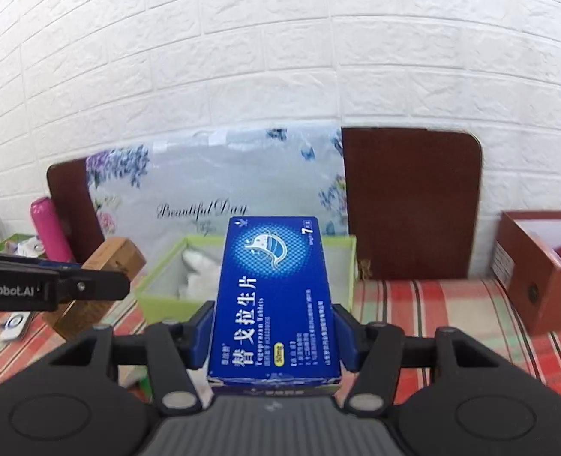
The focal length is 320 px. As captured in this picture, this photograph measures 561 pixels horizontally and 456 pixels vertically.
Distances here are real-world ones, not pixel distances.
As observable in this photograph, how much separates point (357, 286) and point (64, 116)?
2.196ft

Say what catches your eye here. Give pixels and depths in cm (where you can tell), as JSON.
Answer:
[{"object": "red plaid tablecloth", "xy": [421, 304], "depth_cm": 42.0}, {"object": "blue tablet box", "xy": [275, 292], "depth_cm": 14.0}, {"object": "green box", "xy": [351, 253]}, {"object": "open brown box", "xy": [549, 279]}, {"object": "pink bottle", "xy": [48, 228], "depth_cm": 56.1}]

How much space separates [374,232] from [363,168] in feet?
0.33

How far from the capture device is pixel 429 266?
477 mm

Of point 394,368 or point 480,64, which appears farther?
point 480,64

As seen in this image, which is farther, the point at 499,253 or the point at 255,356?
the point at 499,253

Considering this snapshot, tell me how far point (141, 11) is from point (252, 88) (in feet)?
0.84

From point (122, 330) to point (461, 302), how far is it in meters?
0.52

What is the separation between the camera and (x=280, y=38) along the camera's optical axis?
407 millimetres

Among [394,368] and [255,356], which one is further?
[255,356]

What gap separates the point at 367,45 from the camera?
0.39 meters

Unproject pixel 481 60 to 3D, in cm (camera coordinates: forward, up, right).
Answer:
(35.2, 24.7, 29.8)

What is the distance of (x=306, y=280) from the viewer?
0.15m

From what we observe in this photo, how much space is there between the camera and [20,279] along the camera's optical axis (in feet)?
0.32

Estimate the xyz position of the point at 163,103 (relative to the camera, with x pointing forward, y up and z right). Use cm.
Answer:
(48.3, 21.2, -19.6)

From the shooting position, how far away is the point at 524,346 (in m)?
0.30

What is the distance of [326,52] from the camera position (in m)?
0.40

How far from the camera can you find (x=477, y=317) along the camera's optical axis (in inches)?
14.70
